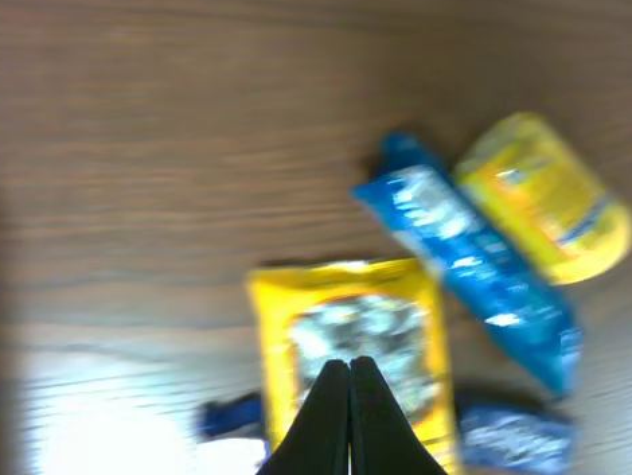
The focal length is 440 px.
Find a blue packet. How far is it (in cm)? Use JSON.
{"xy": [414, 198], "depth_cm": 23.8}
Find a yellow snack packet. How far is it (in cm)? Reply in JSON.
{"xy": [344, 311], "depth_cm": 24.3}
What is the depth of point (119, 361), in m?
0.24
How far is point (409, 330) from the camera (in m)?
0.25
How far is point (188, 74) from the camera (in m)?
0.24
